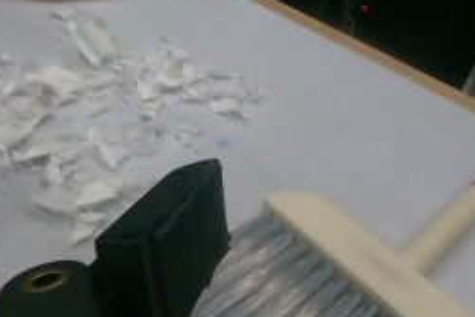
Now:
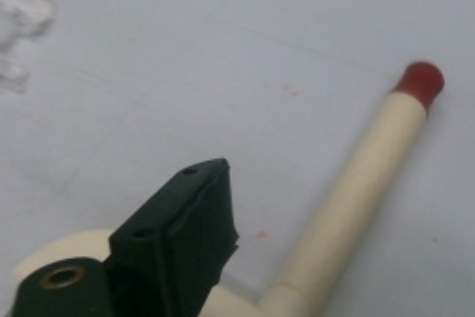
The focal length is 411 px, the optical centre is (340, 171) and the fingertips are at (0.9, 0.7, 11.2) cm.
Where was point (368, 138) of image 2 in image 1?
[454, 204]
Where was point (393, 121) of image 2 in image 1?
[471, 199]
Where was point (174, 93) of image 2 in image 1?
[332, 152]
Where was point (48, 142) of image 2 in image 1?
[260, 154]
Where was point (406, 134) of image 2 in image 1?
out of view
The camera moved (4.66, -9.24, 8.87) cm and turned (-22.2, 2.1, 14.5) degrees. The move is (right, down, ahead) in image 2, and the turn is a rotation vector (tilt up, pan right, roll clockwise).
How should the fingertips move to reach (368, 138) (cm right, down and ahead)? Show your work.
Same point in image 1: (454, 204)
Lens distortion: small
Corrected for the turn = (454, 204) rotated by (22.2, -2.1, -14.5) degrees = (428, 13)
Shift in y = 13 − 138 = -125 px
Pixels from centre = 13 − 171 = -158 px
Depth = (focal length × move down − pixels from centre × move ahead) / shift = (411 × (-9.24) − (-158) × 8.87) / (-125) = (-3797.64 − (-1401.46)) / (-125) = -2396.18 / (-125) = 19.2 cm
Right of the camera = (x − centre x) × depth / focal length = (368 − 340) × 19.2 / 411 = 1.3 cm
Down from the camera = (y − centre y) × depth / focal length = (138 − 171) × 19.2 / 411 = -1.5 cm
Offset = (right, down, depth) − fingertips = (1.3, -1.5, 19.2) − (0.9, 0.7, 11.2) = (0.4, -2.2, 8.0) cm
Would closing now pinch that exact spot? no
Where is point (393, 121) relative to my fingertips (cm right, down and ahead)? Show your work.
Same point in image 1: (471, 199)
Lens distortion: small
Corrected for the turn = (471, 199) rotated by (22.2, -2.1, -14.5) degrees = (445, 3)
Shift in y = 3 − 121 = -118 px
Pixels from centre = 3 − 171 = -168 px
Depth = (focal length × move down − pixels from centre × move ahead) / shift = (411 × (-9.24) − (-168) × 8.87) / (-118) = (-3797.64 − (-1490.16)) / (-118) = -2307.48 / (-118) = 19.6 cm
Right of the camera = (x − centre x) × depth / focal length = (393 − 340) × 19.6 / 411 = 2.5 cm
Down from the camera = (y − centre y) × depth / focal length = (121 − 171) × 19.6 / 411 = -2.4 cm
Offset = (right, down, depth) − fingertips = (2.5, -2.4, 19.6) − (0.9, 0.7, 11.2) = (1.6, -3.1, 8.4) cm
Would closing now pinch that exact spot? no
